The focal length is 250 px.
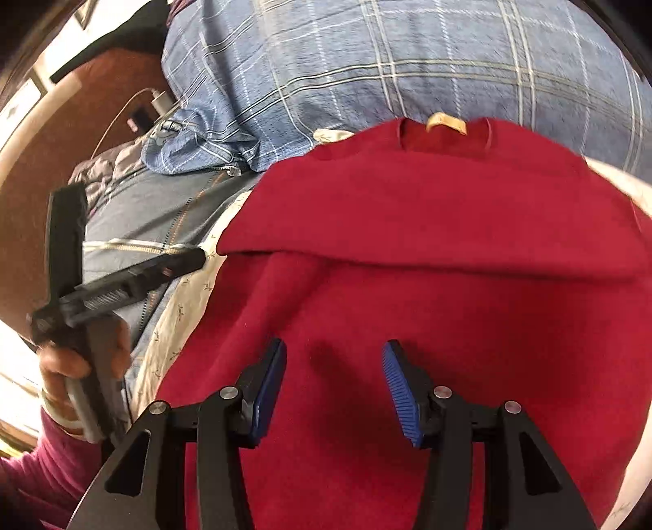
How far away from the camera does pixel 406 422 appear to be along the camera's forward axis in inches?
2.97

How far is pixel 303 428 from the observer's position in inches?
4.77

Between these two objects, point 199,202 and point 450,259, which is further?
point 199,202

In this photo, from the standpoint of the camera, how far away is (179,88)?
0.331m

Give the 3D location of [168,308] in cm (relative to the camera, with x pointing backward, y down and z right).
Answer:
(-26.1, 3.6, -19.9)

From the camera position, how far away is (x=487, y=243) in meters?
0.121

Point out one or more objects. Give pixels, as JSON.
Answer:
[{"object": "blue plaid pillow", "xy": [387, 53]}]

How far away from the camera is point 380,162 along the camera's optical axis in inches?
7.52

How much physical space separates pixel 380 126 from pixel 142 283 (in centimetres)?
28.3

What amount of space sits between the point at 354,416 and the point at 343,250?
101 millimetres

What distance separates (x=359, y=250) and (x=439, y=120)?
18.8 centimetres

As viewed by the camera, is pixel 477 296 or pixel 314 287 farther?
pixel 314 287

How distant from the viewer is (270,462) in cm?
11.5

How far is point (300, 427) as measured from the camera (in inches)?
4.80

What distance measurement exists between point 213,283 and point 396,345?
20.1 centimetres

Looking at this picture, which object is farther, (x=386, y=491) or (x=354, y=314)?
(x=354, y=314)

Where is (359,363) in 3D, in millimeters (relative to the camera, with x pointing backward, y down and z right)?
(-130, 46, 16)

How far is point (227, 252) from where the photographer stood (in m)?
0.213
